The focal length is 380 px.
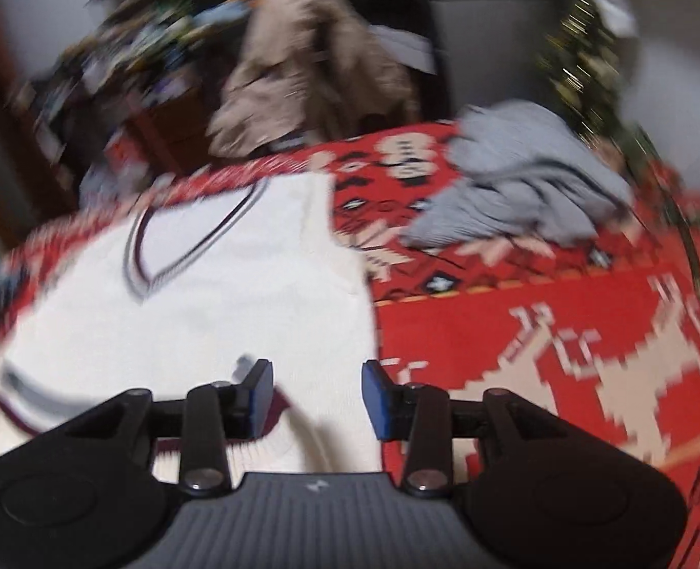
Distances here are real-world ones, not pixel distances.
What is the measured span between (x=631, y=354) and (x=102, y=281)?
0.487m

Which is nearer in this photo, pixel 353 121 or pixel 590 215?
pixel 590 215

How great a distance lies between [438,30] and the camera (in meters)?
1.151

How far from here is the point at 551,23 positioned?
105.6 centimetres

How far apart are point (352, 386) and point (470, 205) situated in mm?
179

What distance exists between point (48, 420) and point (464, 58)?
155.0cm

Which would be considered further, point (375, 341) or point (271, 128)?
point (271, 128)

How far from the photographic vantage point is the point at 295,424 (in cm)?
19.4

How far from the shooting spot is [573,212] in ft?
0.811

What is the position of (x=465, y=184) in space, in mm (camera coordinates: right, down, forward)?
(104, -88, 320)

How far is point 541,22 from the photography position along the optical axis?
106.2 centimetres

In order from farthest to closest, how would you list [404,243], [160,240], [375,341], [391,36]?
[391,36]
[160,240]
[404,243]
[375,341]

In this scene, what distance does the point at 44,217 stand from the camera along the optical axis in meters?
2.233

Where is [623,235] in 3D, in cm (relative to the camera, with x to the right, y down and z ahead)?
(22.1, -3.7, 24.6)

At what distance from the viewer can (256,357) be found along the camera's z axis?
0.234 meters

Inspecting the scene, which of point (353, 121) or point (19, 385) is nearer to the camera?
point (19, 385)

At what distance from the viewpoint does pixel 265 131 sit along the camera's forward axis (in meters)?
0.935

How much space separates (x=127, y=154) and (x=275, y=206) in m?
1.928

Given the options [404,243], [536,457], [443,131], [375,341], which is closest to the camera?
[536,457]

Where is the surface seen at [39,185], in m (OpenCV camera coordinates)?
(-2.230, -0.715, 2.012)

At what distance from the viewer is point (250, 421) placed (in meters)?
0.084

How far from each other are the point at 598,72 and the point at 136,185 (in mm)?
2170

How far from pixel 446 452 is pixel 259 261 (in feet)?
0.904
